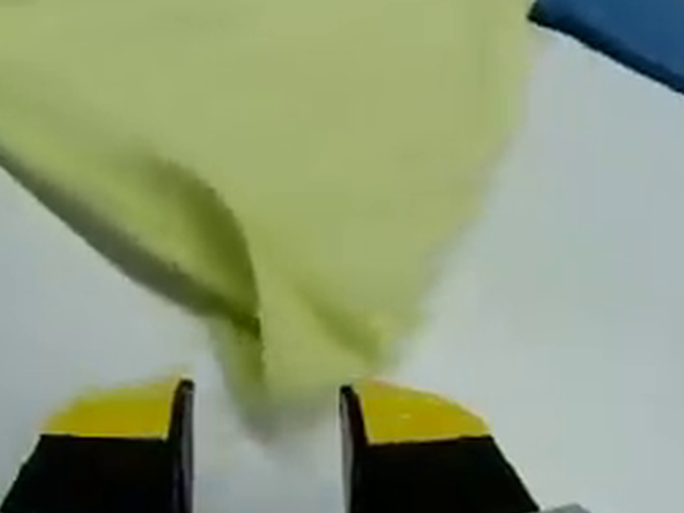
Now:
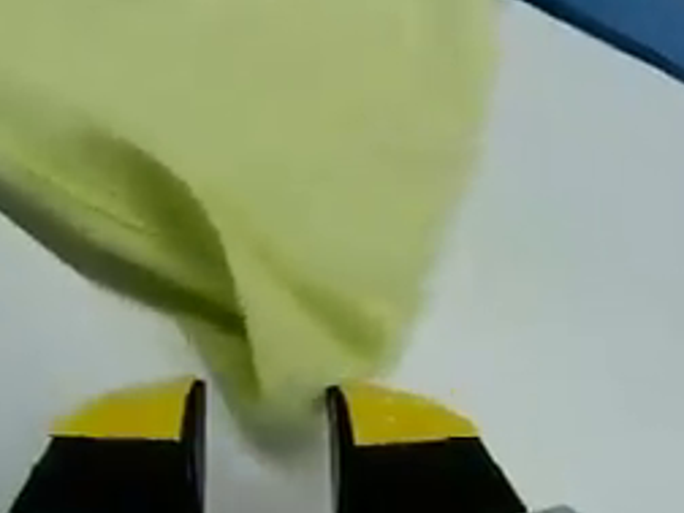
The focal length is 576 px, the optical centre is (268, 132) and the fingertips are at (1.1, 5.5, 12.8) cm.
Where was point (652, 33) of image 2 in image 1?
out of view
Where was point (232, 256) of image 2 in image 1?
[257, 268]
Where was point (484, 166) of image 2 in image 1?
[499, 193]
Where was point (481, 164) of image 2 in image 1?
[497, 190]
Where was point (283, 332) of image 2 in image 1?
[294, 339]
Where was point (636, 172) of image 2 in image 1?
[656, 202]
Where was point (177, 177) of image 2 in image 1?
[217, 195]
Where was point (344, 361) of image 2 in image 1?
[346, 366]
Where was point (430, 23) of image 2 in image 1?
[466, 54]
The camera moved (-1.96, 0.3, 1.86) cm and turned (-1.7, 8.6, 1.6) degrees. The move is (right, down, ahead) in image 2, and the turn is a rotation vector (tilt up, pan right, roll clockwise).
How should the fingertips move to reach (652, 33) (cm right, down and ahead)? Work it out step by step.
In image 1: out of view, so can't triangulate
Depth by eye: about 24.8 cm
Right of the camera: about 20.0 cm
Down from the camera: about -5.1 cm
From the fingertips = (right, down, depth) - fingertips = (20.0, -5.1, 24.8) - (1.1, 5.5, 12.8) = (18.9, -10.6, 12.0) cm
Is that point where the fingertips would close? no
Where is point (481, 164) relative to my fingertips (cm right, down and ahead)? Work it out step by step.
In image 1: (497, 190)
Lens distortion: large, but it mostly cancels out here
With the camera's turn undone = (497, 190) rotated by (1.7, -8.6, -1.6) degrees = (403, 166)
Parallax in x = 403 - 481 = -78 px
Pixels from centre = 403 - 268 = 135 px
Depth = (focal length * move right - pixels from centre * move ahead) / parallax = (576 * (-1.96) - 135 * 1.86) / (-78) = (-1128.96 - 251.1) / (-78) = -1380.06 / (-78) = 17.7 cm
Right of the camera: about 6.9 cm
Down from the camera: about 1.0 cm
From the fingertips = (right, down, depth) - fingertips = (6.9, 1.0, 17.7) - (1.1, 5.5, 12.8) = (5.8, -4.5, 4.9) cm
Is that point where the fingertips would close? no
